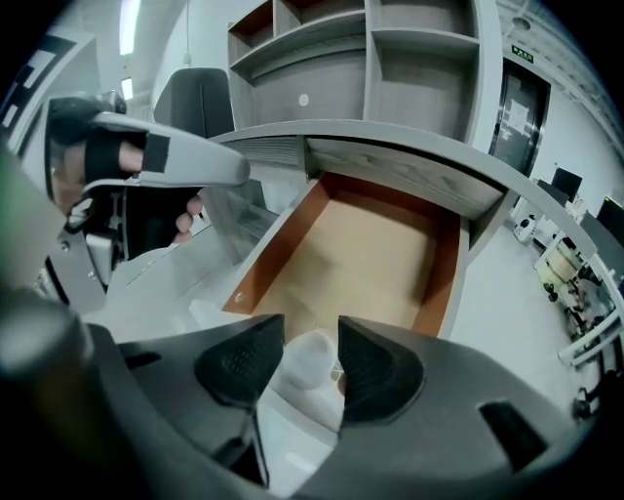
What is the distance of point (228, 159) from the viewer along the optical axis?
79 mm

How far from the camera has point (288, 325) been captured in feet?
0.537

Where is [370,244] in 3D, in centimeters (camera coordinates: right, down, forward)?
(7.9, -0.2, 18.7)

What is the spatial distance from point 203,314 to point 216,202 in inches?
27.96

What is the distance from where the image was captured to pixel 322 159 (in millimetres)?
169

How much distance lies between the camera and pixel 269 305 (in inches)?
7.10

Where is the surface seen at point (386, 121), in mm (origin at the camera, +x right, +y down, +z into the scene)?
(234, -385, 342)

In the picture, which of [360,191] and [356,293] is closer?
[356,293]

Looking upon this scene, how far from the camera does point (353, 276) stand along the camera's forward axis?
0.173m

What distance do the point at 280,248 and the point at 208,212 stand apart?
0.675 meters

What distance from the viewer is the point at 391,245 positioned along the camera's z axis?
17.9 cm

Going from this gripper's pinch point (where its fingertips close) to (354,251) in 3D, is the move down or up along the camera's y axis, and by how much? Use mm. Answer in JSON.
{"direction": "up", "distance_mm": 46}

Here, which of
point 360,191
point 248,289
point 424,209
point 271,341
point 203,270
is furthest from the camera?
point 203,270

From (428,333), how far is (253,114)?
958 mm

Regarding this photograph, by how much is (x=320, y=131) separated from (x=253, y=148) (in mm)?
160

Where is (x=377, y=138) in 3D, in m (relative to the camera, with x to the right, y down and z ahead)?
(0.042, -0.068, 0.075)

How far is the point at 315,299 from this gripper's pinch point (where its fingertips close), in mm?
67

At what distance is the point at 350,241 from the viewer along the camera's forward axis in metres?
0.196

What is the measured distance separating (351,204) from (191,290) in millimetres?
1084

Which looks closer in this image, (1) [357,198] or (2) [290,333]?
(2) [290,333]

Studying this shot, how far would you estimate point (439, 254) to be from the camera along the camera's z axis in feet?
0.477

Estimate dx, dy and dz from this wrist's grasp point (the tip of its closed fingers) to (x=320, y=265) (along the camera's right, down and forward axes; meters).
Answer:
(0.019, -0.028, 0.084)

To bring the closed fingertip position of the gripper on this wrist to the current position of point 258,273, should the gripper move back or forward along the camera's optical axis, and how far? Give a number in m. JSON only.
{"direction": "forward", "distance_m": 0.056}

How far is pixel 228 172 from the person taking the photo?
0.083 meters

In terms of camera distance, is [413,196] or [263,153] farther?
[263,153]

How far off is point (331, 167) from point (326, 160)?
0.039ft

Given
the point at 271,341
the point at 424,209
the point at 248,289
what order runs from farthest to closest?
the point at 424,209, the point at 248,289, the point at 271,341
